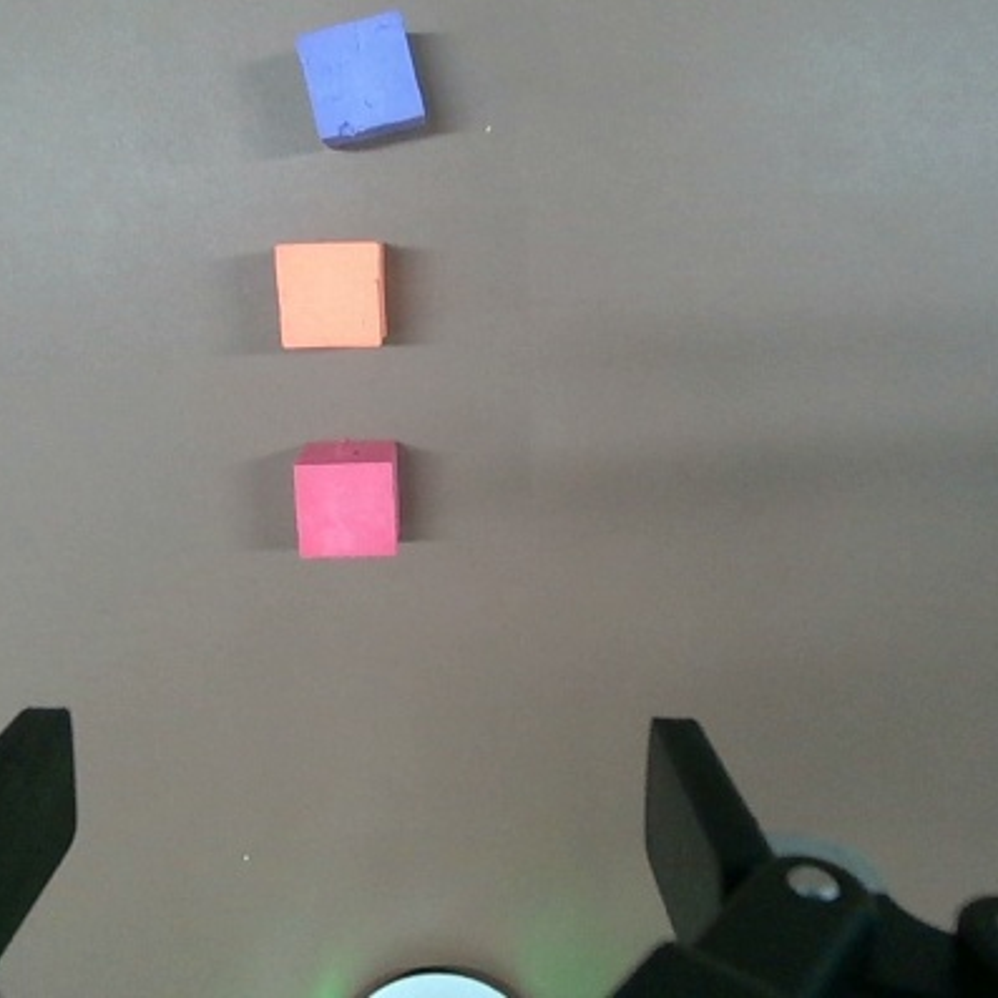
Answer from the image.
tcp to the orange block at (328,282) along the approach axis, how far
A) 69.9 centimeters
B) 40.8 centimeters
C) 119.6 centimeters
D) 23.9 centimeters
B
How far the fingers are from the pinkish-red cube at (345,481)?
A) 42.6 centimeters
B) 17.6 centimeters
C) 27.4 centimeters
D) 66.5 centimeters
A
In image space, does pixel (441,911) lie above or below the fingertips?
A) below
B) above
A
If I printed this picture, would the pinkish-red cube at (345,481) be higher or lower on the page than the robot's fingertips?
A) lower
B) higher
B
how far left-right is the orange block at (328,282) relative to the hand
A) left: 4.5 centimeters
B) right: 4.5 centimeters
A
